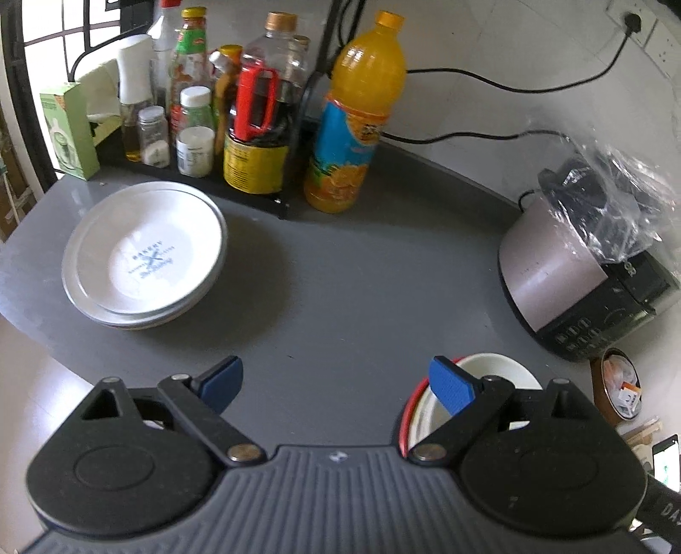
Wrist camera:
Where along the depth axis is the spot at (67, 300), counting from the camera? Tell me briefly.

About 277 mm.

Distance of the spot at (271, 107) from the lens? Tell me briefly.

The spot at (271, 107) sits about 316 mm away.

Compared with the spot at (153, 234), is the spot at (410, 183) closer to the camera? Answer yes or no.

No

What depth does the camera see the spot at (557, 486) at? Tell me briefly.

I'd estimate 41 mm.

Which one is closer to the lens, the spot at (319, 509) or the spot at (467, 68), in this image? Tell me briefly.

The spot at (319, 509).

what is distance between the spot at (467, 68) and the spot at (319, 509)
Tell me briefly.

About 520 mm.

